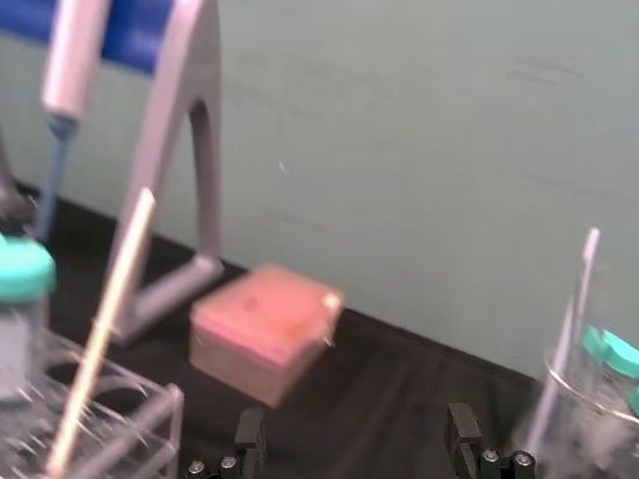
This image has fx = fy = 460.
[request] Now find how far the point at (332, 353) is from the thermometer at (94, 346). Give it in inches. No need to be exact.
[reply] approx 10 inches
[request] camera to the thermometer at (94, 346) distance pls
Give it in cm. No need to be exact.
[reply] That's 20 centimetres.
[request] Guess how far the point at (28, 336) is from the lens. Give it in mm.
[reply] Roughly 233 millimetres from the viewpoint.
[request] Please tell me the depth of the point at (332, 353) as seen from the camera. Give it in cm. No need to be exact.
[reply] About 42 centimetres from the camera.
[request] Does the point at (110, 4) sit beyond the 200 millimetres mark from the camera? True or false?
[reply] true
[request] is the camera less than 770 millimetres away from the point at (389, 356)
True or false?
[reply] true
